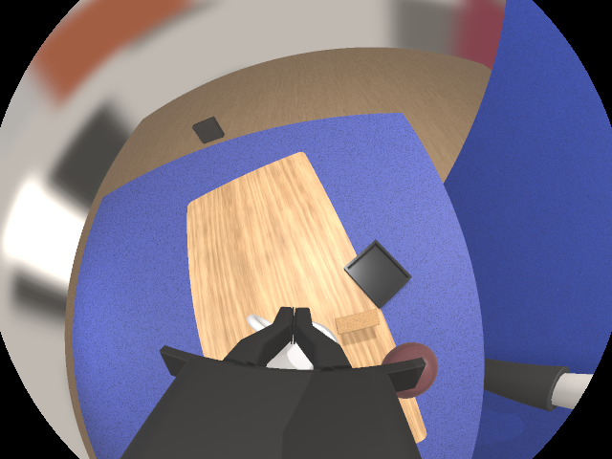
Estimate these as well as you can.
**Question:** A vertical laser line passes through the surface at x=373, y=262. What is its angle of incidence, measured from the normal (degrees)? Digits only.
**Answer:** 0

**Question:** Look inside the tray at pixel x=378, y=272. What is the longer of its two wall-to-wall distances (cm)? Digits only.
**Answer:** 6

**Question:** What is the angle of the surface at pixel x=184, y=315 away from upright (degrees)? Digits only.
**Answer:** 90

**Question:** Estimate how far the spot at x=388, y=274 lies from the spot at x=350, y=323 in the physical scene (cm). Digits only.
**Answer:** 10

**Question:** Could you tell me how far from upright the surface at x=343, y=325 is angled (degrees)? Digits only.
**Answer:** 90

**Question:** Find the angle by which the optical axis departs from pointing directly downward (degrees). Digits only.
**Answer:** 28

